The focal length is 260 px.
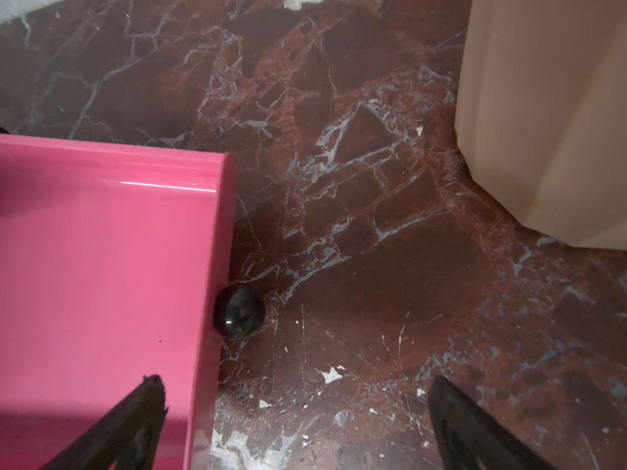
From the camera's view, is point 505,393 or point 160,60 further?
point 160,60

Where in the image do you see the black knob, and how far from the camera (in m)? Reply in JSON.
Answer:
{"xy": [239, 311], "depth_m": 0.140}

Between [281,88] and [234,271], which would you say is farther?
[281,88]

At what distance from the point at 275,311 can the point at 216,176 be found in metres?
0.096

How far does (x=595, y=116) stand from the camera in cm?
8.0

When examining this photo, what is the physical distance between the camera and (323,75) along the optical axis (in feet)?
0.716

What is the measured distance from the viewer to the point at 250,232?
20.2 cm

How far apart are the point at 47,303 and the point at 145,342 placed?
0.216 feet

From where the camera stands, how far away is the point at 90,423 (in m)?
0.145

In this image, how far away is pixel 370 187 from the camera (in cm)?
19.1

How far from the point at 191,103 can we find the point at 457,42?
222mm

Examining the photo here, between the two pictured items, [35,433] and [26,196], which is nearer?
[35,433]

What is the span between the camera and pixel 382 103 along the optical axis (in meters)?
0.203

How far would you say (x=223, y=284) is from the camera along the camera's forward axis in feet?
0.515

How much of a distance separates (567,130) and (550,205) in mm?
49

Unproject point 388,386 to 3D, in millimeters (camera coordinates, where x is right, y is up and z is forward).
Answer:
(45, -86, 163)

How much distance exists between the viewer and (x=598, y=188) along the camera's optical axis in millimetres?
99

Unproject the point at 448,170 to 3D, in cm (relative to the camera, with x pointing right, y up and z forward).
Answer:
(8.9, 4.0, 18.3)
